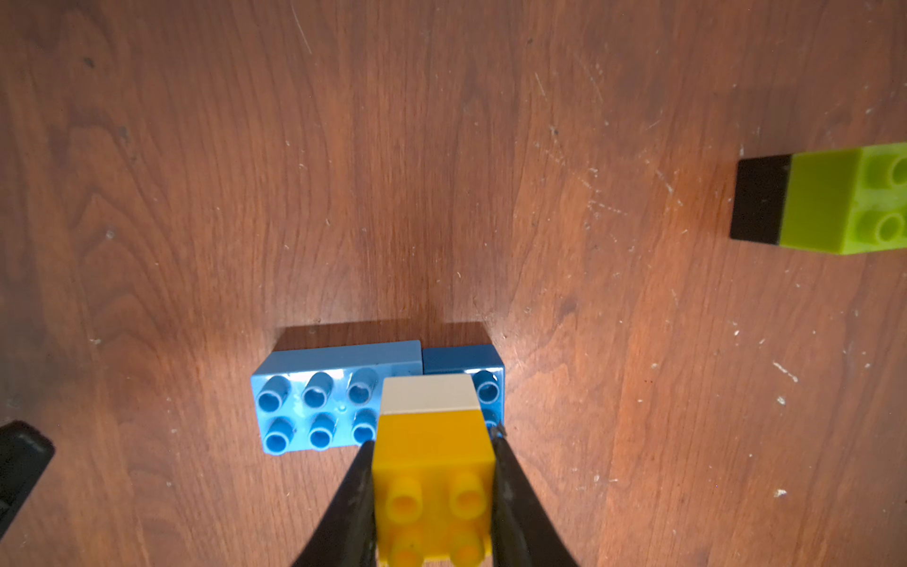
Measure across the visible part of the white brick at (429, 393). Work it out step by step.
Actual span ≈ 2.9 cm
Opposite edges: (381, 397), (475, 391)
Span in the image = √((475 - 381)² + (397 - 391)²) = 94 px
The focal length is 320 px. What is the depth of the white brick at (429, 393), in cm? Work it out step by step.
Distance from the camera = focal length × actual span / span in the image = 320 × 2.9 / 94 = 9.9 cm
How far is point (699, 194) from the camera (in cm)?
13.8
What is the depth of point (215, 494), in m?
0.143
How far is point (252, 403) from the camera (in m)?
0.136
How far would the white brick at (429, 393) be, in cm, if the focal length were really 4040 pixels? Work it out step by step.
Distance from the camera = focal length × actual span / span in the image = 4040 × 2.9 / 94 = 124.6 cm
